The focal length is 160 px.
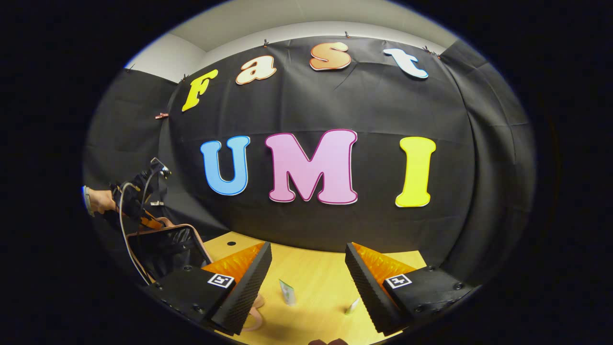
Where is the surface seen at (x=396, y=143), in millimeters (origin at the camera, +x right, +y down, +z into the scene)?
(333, -138, 493)

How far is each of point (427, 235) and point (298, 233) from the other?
0.615 metres

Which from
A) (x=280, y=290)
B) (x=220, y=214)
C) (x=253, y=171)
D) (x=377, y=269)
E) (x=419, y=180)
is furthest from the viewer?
(x=220, y=214)

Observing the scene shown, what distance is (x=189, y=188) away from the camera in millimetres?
788

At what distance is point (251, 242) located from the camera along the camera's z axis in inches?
30.09

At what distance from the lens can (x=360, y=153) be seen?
20.96 inches

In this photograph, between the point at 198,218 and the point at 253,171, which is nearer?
the point at 253,171

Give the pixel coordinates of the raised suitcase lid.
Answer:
[168, 249]

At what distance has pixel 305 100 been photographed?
56.6 centimetres

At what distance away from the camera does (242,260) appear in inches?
3.89

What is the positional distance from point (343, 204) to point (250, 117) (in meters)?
0.602

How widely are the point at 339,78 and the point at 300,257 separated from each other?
933 millimetres

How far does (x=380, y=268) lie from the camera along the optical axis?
85 mm

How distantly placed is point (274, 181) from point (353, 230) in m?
0.409

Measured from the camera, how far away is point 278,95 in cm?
59.2

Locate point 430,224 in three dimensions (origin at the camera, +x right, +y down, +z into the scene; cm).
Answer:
(53.7, 23.8, 47.9)

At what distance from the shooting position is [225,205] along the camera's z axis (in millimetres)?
737

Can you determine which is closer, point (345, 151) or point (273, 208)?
point (345, 151)
